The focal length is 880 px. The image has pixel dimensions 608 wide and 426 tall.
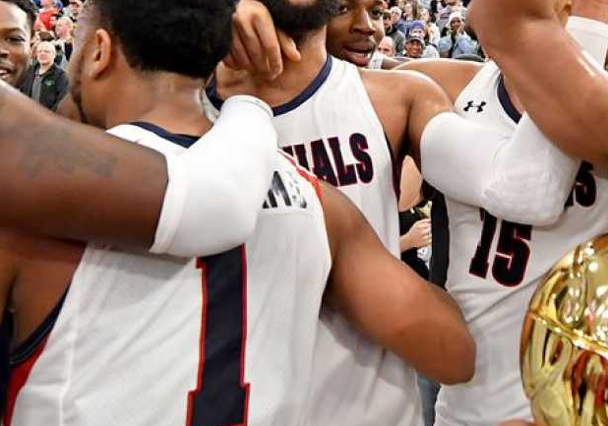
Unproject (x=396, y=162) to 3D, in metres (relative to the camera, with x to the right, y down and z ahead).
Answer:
(0.27, -0.15, 2.55)

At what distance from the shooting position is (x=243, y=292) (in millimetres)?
1595

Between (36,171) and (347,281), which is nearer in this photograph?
(36,171)

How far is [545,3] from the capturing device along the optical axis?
174 cm

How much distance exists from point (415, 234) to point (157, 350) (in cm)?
249

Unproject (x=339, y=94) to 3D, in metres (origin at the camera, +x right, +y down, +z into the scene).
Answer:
(0.10, -0.35, 2.53)

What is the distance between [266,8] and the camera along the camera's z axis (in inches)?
93.3

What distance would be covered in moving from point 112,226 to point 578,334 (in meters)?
0.70

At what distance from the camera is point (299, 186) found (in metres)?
1.74

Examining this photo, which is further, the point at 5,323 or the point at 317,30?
the point at 317,30

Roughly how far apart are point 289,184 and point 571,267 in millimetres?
649

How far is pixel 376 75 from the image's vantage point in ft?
8.73

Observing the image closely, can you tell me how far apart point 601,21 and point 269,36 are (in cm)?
77

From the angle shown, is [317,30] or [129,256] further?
[317,30]

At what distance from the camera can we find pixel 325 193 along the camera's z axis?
73.9 inches

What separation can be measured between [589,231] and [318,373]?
2.44 feet

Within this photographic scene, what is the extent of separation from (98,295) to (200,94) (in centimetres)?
51

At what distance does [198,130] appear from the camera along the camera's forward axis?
170 centimetres

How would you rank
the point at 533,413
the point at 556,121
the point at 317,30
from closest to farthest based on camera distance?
the point at 533,413 < the point at 556,121 < the point at 317,30

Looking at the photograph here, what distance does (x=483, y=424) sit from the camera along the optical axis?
2.28m

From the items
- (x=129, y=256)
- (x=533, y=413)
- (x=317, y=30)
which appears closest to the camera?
(x=533, y=413)

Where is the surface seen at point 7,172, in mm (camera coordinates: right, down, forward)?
(-446, -63, 1325)

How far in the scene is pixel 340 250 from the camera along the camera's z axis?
186cm
